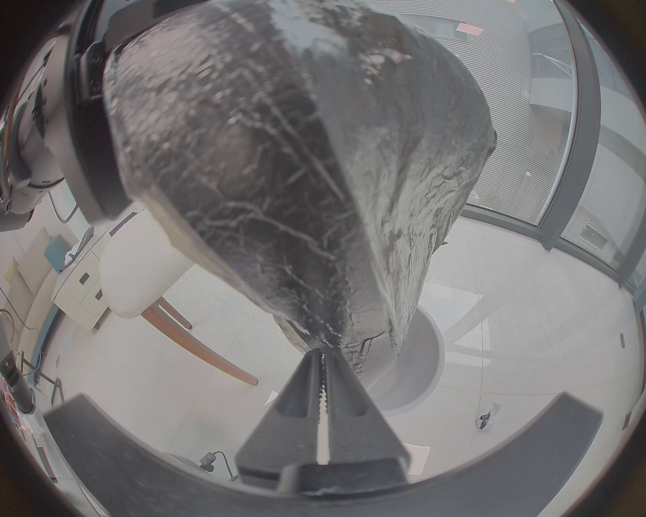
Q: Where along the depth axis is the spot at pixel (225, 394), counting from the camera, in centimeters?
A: It's 40.2 centimeters away.
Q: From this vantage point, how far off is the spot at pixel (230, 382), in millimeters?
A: The spot at pixel (230, 382) sits about 428 millimeters away.
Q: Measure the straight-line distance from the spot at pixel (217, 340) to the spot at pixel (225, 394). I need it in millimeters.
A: They're about 190 millimeters apart.
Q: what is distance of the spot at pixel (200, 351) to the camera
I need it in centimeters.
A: 24.0 centimeters, roughly.
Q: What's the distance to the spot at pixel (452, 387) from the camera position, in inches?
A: 12.7 inches from the camera.
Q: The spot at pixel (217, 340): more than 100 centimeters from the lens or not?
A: No
